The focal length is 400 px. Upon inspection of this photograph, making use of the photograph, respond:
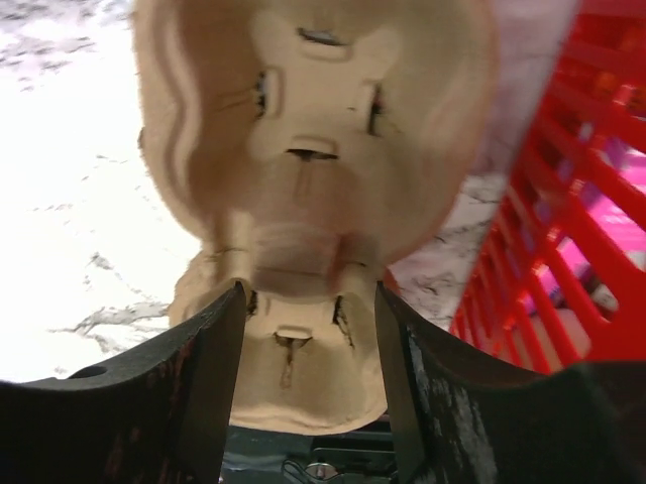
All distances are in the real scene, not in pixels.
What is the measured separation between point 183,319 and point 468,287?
0.151 m

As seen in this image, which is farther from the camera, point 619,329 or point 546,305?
point 546,305

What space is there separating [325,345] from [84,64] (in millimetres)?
182

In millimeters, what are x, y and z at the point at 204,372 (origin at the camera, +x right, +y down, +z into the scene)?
(-30, 32, 97)

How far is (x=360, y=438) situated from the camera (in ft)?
1.083

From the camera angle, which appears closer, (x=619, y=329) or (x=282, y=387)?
(x=619, y=329)

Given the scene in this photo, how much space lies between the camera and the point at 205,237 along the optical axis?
0.476ft

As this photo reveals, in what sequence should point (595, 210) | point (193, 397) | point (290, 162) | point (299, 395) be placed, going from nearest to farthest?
point (193, 397)
point (595, 210)
point (290, 162)
point (299, 395)

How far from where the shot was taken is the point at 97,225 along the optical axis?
0.730 ft

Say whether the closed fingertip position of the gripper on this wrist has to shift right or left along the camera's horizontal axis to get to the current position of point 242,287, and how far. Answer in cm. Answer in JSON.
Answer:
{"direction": "left", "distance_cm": 2.5}

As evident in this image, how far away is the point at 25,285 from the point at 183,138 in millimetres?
197

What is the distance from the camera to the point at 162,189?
0.444 feet

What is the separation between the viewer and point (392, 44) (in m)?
0.143

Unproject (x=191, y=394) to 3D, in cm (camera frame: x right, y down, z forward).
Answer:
(-3.0, 3.4, 8.9)

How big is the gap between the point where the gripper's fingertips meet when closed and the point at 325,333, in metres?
0.079

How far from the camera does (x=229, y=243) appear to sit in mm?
151

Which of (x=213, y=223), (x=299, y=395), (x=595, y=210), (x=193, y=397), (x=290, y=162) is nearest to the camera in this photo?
(x=193, y=397)

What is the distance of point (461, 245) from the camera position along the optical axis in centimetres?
22.6

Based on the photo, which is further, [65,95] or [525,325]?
[65,95]

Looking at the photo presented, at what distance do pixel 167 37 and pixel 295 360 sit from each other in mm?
166

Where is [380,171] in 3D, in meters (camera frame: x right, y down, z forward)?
(0.022, -0.029, 0.160)

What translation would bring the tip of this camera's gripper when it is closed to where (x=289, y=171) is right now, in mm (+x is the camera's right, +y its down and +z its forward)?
(-9, -49, 13)

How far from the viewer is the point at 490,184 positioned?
20.5cm

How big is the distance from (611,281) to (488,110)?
0.197 ft

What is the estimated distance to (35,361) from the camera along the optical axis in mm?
286

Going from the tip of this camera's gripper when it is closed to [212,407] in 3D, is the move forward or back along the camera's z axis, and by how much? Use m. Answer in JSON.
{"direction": "back", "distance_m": 0.045}

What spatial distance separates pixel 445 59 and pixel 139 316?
0.236m
